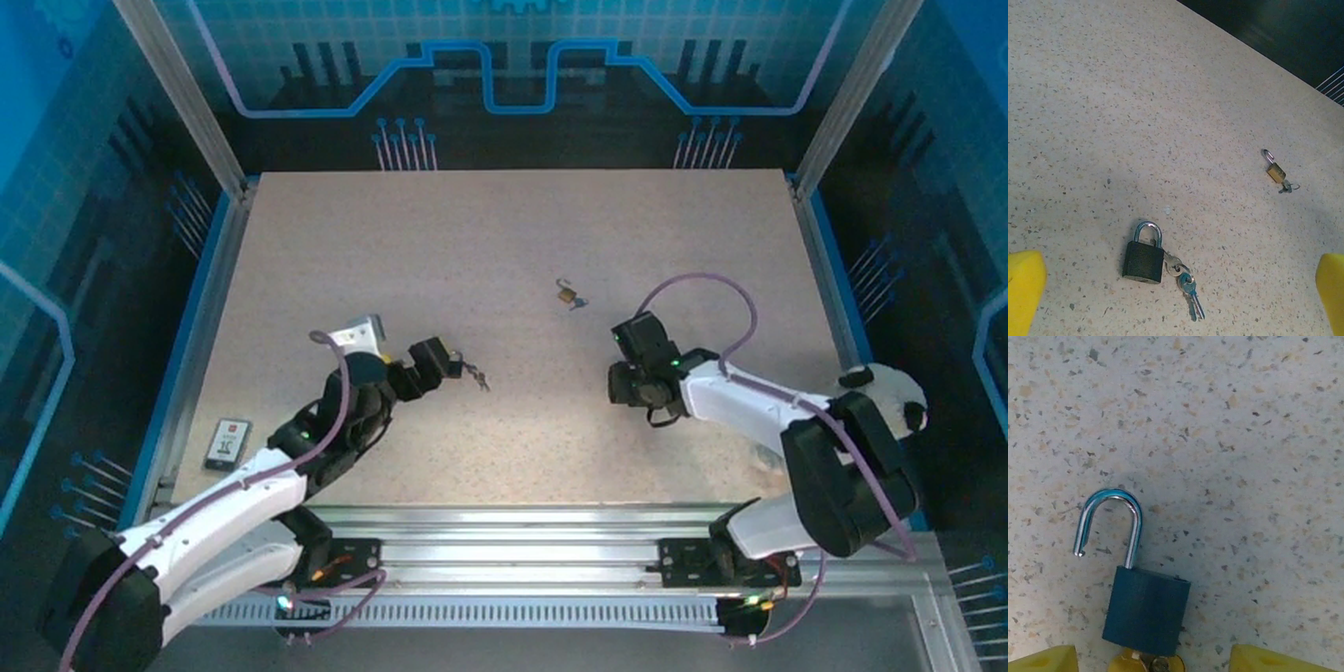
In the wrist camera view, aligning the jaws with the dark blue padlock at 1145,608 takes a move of 0.2 centimeters to the left and 0.8 centimeters up.
